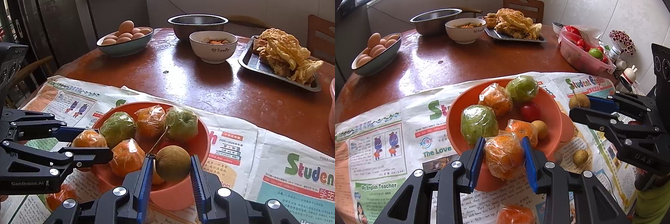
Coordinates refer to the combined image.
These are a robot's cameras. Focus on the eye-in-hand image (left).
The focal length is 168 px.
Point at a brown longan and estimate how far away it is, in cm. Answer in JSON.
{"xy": [173, 161], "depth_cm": 10.7}
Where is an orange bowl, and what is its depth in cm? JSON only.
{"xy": [205, 135], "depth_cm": 19.1}
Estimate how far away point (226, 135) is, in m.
0.217
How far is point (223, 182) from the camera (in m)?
0.171
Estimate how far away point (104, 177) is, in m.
0.169
